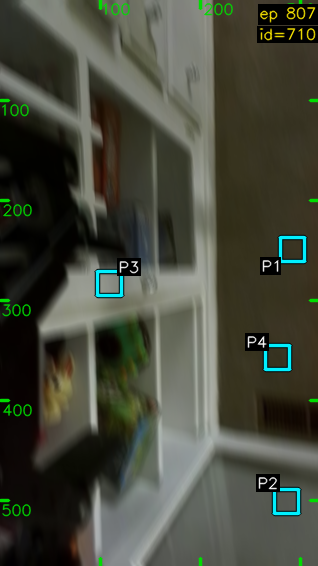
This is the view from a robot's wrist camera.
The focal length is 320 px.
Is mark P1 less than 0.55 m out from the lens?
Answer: no
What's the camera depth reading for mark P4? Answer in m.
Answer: Depth: 1.118 m.
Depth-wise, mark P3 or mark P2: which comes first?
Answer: The nearer one is mark P3.
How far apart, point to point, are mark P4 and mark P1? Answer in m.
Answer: 0.371 m
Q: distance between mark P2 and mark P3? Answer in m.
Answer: approx 0.732 m
